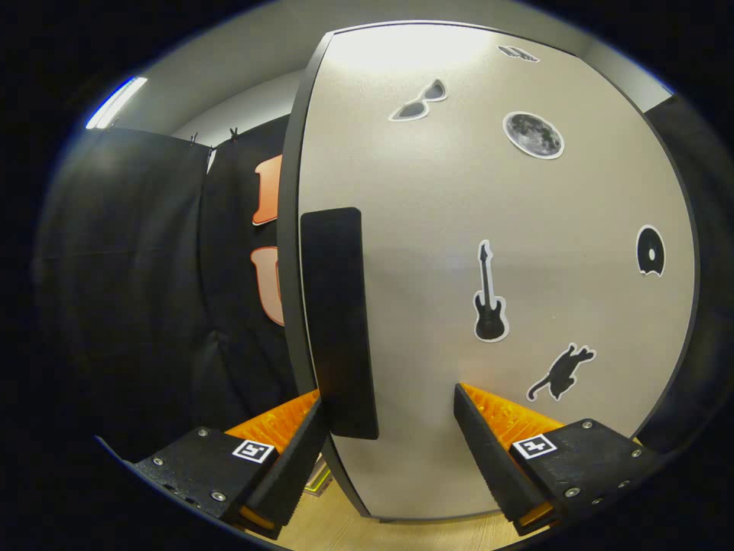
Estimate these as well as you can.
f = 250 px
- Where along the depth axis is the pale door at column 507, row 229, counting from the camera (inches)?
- 4.7 in
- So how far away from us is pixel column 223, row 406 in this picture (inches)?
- 27.3 in
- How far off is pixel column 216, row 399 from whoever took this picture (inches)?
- 27.2 in
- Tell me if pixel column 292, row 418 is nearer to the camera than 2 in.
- No
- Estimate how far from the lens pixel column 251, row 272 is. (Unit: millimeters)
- 735 mm
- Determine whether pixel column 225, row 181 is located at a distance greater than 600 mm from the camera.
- Yes
